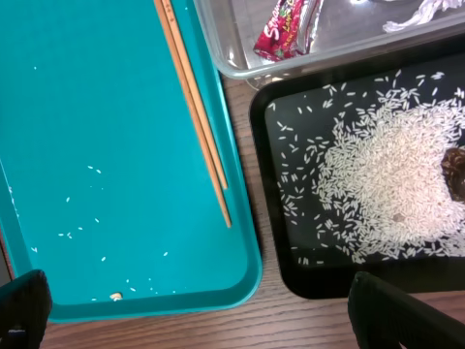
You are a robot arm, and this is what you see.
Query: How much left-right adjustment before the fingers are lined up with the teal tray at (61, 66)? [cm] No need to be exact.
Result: left: 15
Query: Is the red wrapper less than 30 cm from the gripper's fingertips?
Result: Yep.
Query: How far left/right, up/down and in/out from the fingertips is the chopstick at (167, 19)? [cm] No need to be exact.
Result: left: 3, then up: 8, then forward: 26
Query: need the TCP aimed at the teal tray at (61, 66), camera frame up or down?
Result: up
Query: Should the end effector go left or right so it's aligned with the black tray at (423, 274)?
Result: right
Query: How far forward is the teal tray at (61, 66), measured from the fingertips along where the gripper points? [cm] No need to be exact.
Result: 28
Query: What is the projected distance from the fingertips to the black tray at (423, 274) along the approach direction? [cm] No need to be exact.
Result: 14
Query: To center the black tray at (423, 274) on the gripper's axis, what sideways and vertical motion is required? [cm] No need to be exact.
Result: right: 19, then down: 12
